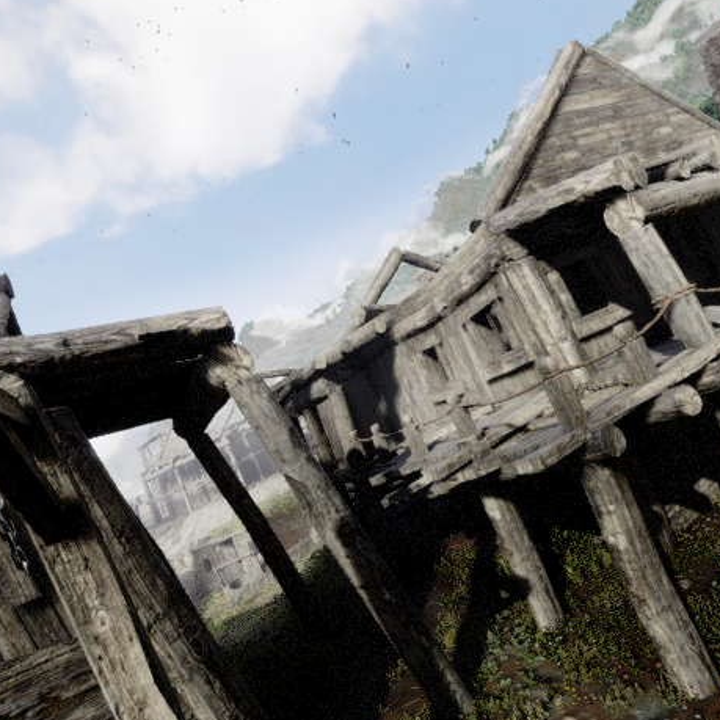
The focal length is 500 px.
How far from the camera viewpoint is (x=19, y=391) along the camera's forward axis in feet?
9.75

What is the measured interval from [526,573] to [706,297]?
6.80 m

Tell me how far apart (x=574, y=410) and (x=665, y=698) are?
3.02m

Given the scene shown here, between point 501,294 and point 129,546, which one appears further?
point 501,294

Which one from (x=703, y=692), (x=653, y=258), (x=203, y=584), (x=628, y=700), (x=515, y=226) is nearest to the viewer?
(x=703, y=692)

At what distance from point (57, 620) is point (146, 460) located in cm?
6073

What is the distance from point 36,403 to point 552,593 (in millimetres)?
6536

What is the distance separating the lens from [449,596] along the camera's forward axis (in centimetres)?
856

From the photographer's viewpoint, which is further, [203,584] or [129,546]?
[203,584]

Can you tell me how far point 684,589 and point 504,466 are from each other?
10.0ft

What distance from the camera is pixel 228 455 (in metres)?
47.4

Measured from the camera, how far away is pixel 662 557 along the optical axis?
7.15 meters

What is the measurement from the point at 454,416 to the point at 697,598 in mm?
3737

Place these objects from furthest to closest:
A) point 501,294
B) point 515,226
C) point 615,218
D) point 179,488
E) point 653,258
point 179,488
point 501,294
point 515,226
point 615,218
point 653,258

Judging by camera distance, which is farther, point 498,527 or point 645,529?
point 498,527

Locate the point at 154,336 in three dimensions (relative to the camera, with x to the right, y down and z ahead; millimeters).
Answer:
(-2195, -222, 5592)

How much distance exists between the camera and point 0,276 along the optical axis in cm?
941

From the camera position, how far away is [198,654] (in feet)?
15.5

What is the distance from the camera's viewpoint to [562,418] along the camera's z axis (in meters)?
5.04

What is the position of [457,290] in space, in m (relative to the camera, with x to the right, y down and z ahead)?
(1.89, -1.27, 9.65)

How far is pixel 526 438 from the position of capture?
6.50m

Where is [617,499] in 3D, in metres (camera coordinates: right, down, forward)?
(2.57, 1.40, 4.76)

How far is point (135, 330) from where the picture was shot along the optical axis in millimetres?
5366
